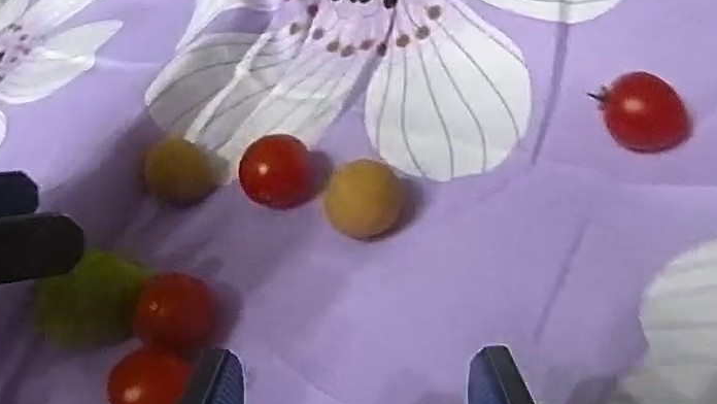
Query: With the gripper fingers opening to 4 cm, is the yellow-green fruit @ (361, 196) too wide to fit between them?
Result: No.
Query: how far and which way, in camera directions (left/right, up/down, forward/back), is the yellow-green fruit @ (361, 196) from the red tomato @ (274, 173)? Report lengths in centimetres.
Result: Right by 3.1 cm; down by 0.8 cm; back by 2.0 cm.
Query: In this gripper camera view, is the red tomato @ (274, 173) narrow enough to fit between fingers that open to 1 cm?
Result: No.
